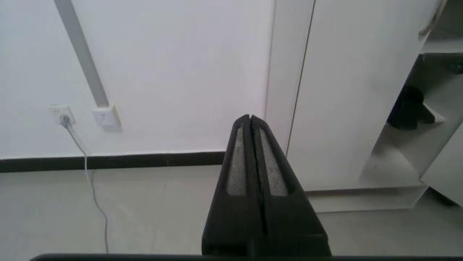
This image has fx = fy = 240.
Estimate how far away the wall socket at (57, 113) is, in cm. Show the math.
Real span ≈ 7.8 cm
Opposite edges: (49, 113), (71, 114)
Span in the image = √((71 - 49)² + (114 - 113)²) = 22 px
Depth = focal length · real span / span in the image = 240 · 7.8 / 22 = 85.1 cm
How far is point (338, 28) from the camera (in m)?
0.491
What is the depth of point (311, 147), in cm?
69.6
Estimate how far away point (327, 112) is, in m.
0.621
